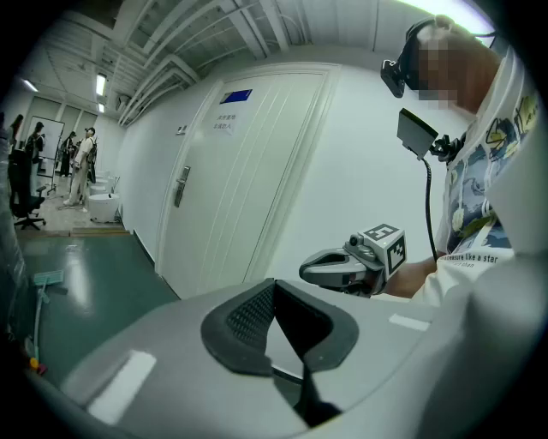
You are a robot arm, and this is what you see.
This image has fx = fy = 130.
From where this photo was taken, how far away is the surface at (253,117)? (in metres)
0.688 m

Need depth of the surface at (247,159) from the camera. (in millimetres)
691 mm

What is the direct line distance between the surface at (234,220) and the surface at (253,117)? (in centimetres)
65.2 cm

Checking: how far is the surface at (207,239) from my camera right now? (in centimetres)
77.4 cm

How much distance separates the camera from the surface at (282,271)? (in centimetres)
60.0 cm

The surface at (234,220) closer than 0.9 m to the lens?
Yes

